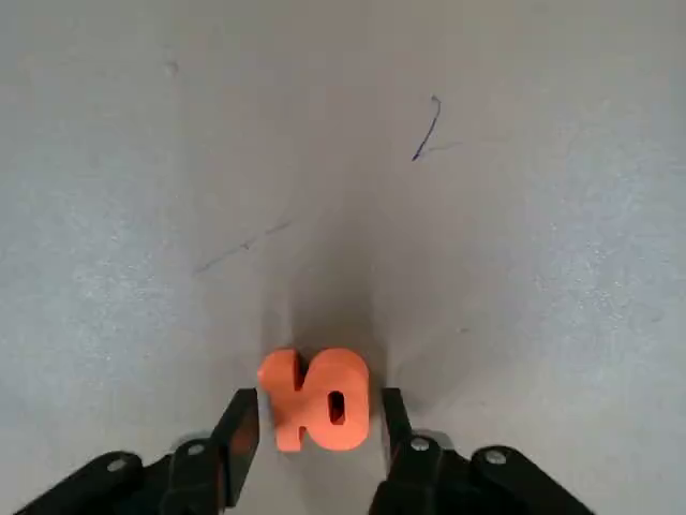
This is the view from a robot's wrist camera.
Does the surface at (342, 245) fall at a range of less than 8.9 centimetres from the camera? Nope
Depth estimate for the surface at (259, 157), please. Roughly 14.0 centimetres
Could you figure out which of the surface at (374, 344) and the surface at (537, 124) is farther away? The surface at (374, 344)
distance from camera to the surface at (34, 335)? Roughly 16.1 centimetres
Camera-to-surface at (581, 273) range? Roughly 14.5 centimetres
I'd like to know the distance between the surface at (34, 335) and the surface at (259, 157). Roughly 11.4 centimetres
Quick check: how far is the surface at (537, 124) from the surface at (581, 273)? Roughly 5.4 centimetres
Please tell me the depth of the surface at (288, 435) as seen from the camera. Roughly 15.5 centimetres
